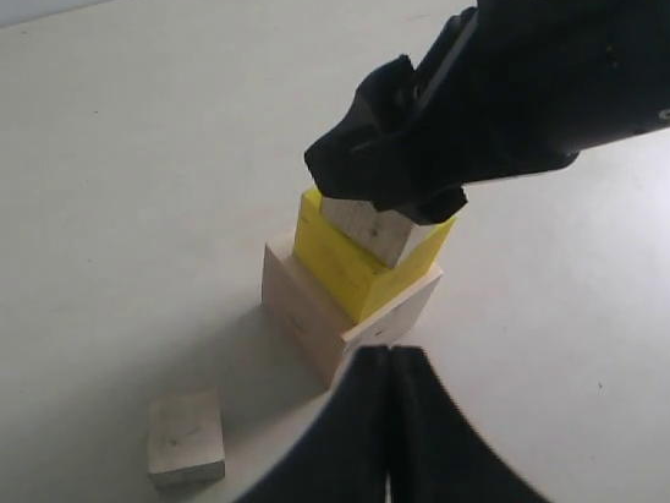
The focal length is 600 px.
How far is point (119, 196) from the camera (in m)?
0.453
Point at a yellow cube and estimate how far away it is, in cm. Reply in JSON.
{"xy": [355, 277], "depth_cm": 31.5}
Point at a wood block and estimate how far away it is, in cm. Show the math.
Location: (186, 453)
Edge pixels: (178, 395), (189, 483)
Size in pixels = √((189 - 178)² + (483 - 395)²) = 89 px
Actual size ≈ 4.9 cm
Distance = focal length · actual size / size in pixels = 600 · 4.9 / 89 = 33.0 cm
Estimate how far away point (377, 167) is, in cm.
23.3
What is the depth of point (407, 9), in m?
0.645
